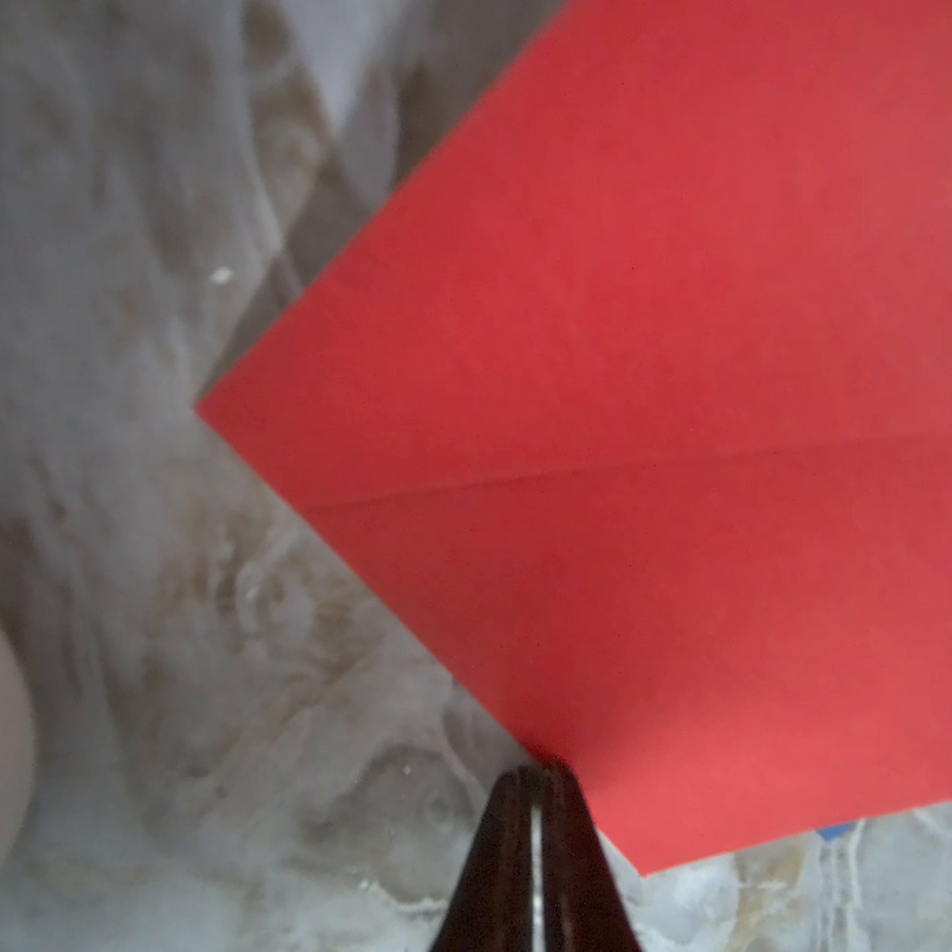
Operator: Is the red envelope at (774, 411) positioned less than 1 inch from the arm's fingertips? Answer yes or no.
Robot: no
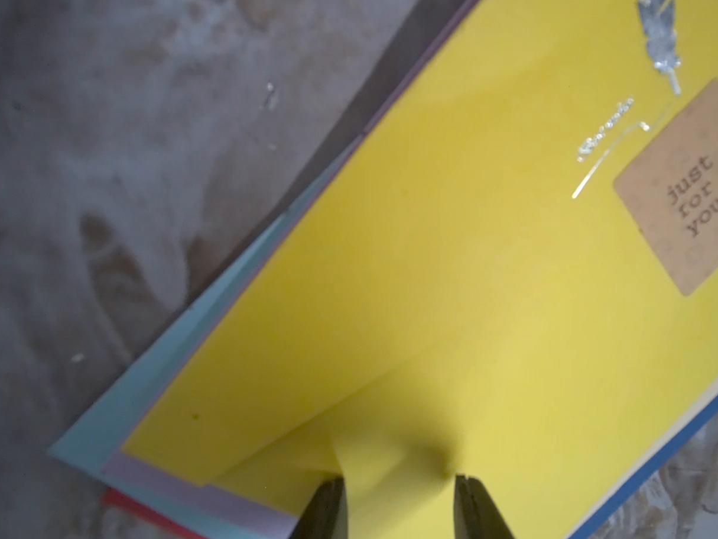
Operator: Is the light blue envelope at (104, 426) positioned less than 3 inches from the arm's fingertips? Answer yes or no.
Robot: yes
